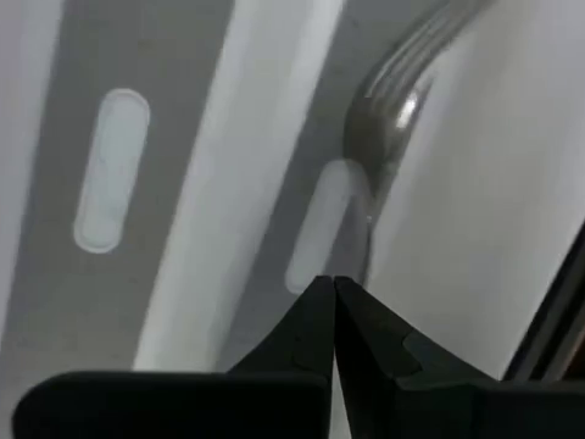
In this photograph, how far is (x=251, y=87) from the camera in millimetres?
94

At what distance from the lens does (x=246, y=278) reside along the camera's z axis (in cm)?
10.8

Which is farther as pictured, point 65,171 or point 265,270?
point 265,270

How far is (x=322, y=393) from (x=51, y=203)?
0.270 feet

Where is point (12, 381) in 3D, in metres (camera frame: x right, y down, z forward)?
(-0.074, 0.043, 0.103)

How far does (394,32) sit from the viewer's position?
101 mm

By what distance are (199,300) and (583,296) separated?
13.0cm

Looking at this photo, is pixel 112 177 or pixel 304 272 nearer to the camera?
pixel 112 177

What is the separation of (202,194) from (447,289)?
3.22 inches

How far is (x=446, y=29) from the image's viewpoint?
0.102 meters

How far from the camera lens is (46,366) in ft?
0.339

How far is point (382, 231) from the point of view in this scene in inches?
4.53

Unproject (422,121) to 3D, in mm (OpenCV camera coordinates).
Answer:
(36, -27, 109)

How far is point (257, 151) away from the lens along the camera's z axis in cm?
9.8

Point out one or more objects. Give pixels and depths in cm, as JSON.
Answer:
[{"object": "shiny fork", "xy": [391, 90], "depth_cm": 10.5}]

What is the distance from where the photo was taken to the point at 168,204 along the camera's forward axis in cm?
9.7

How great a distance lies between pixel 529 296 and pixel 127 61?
13.8 cm
